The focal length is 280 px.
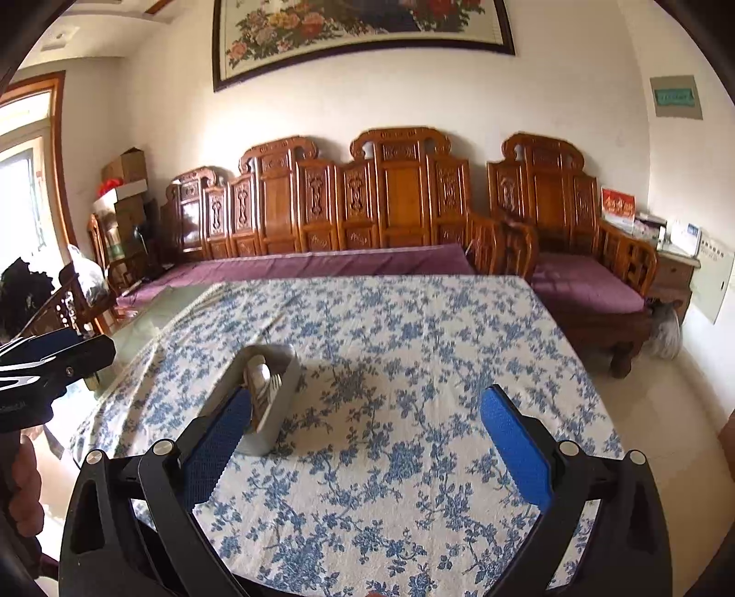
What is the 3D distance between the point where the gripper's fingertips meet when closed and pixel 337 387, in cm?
36.8

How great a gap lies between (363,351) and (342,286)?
313 mm

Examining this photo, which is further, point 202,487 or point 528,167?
point 528,167

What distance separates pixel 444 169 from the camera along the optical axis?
4.196 ft

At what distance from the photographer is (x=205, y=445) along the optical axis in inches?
2.88

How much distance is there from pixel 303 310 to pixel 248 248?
109.5 centimetres

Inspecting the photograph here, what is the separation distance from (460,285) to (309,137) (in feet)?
3.997

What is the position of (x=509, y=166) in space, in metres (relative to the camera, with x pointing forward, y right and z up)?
(1.208, 0.750, 0.753)

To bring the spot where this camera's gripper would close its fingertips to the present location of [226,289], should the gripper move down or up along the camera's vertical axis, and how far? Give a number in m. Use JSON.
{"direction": "up", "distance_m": 0.110}

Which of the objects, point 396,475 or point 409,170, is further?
point 409,170

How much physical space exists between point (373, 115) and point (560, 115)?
42.38 inches

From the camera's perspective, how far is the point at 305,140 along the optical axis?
1.333 metres

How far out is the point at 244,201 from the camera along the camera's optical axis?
1521 mm

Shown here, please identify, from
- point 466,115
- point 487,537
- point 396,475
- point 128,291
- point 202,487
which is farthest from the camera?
point 128,291

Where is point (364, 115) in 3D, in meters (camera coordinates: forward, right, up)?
(1.260, -0.008, 1.041)

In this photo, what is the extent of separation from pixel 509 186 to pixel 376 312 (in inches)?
44.26

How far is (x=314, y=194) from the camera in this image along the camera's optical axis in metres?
1.438

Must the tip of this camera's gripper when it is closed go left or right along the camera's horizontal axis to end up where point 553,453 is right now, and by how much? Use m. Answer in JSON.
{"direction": "right", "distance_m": 0.057}

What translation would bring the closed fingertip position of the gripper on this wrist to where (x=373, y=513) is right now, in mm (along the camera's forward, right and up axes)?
(150, 8, -210)

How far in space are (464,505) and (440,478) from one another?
0.170 feet

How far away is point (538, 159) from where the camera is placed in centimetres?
114.6

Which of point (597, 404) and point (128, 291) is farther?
point (128, 291)

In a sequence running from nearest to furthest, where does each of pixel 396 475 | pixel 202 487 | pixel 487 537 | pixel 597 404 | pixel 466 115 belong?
pixel 202 487 → pixel 487 537 → pixel 396 475 → pixel 597 404 → pixel 466 115

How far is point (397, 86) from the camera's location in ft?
3.771

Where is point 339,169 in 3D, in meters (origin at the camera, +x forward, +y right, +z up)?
(1.380, -0.143, 0.751)

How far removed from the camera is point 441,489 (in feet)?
0.978

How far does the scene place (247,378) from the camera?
0.488 metres
